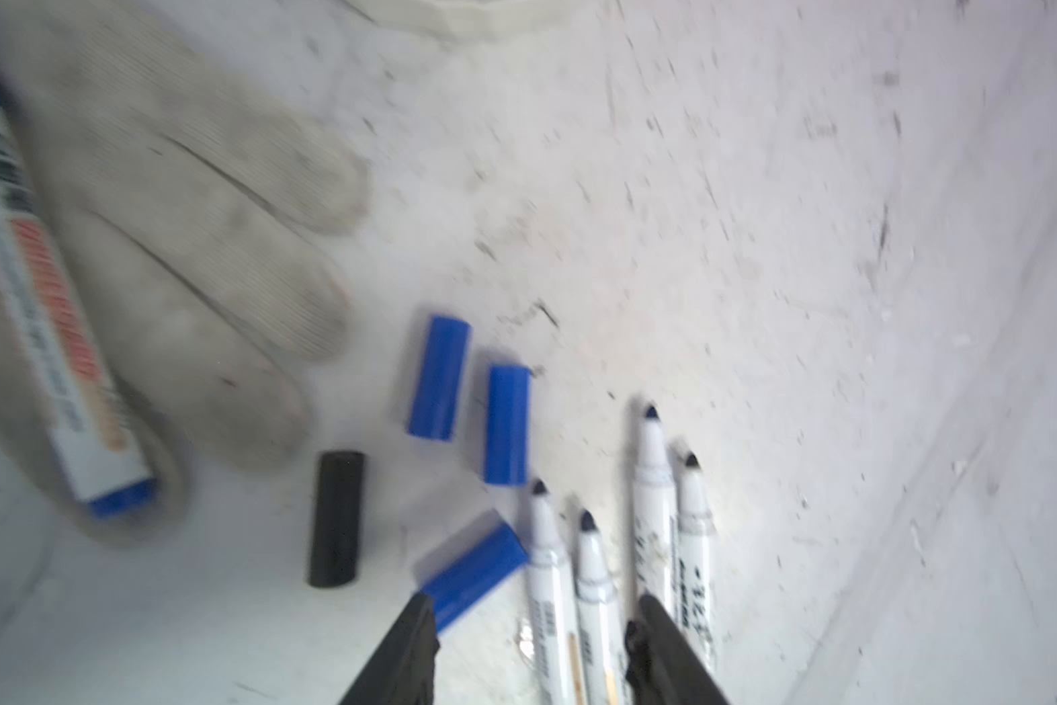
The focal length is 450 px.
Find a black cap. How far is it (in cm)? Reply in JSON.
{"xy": [338, 517], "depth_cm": 12.8}
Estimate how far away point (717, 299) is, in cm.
16.2
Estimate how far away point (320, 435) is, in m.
0.137
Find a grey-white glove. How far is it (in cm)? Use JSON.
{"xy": [183, 246], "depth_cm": 12.7}
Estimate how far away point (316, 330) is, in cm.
13.3
